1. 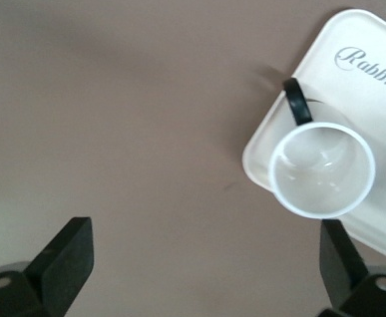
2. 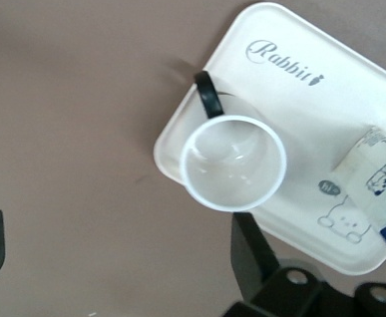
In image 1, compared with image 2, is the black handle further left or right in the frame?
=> Right
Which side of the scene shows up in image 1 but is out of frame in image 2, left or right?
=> Left
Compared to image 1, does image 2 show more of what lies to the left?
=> No
